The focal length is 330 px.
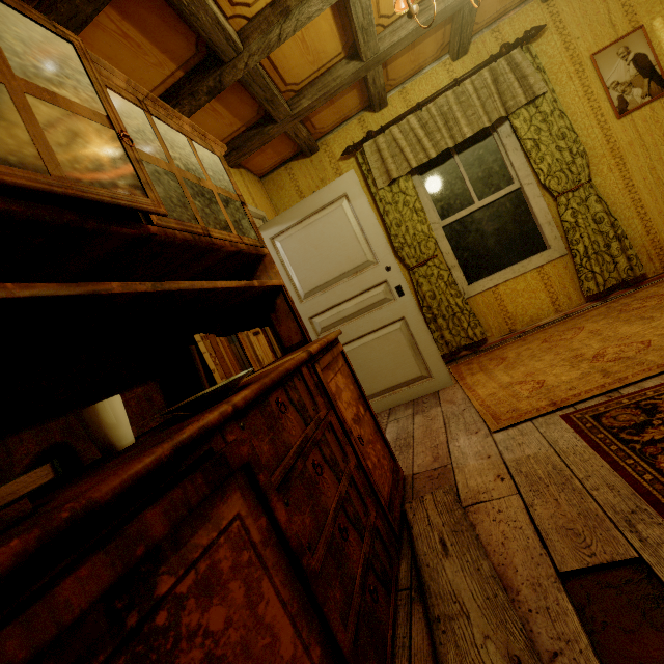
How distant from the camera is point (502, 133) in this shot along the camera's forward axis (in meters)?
3.31

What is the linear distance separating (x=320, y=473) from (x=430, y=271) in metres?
2.95

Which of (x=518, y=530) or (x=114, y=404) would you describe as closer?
(x=114, y=404)

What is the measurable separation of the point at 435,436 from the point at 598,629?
139 cm

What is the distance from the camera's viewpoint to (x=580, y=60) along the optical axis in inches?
121

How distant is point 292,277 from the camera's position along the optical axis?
10.5 ft

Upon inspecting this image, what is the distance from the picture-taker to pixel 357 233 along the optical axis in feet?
9.73

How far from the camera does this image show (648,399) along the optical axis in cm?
161

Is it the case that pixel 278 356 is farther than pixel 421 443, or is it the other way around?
pixel 421 443

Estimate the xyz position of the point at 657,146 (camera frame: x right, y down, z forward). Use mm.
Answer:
(2975, -1694, 3037)

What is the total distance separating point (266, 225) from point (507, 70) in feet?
8.76

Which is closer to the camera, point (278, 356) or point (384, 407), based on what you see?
point (278, 356)

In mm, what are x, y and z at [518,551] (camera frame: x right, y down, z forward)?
(660, 777, 1176)

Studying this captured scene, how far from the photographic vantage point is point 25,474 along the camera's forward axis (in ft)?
1.70

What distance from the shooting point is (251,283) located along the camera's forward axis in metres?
1.55

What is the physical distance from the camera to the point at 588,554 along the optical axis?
105 cm

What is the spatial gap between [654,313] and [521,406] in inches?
55.9

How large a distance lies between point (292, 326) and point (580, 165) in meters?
3.18

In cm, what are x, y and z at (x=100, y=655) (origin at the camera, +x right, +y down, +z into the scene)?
(-28, 38, 39)

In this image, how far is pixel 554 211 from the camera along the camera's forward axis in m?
3.31

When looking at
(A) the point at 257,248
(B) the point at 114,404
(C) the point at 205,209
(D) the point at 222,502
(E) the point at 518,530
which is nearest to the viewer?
(D) the point at 222,502

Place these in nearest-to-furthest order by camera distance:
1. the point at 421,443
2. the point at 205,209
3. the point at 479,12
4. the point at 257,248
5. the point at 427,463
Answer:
the point at 205,209 → the point at 257,248 → the point at 427,463 → the point at 421,443 → the point at 479,12

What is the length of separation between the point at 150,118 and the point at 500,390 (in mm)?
2609
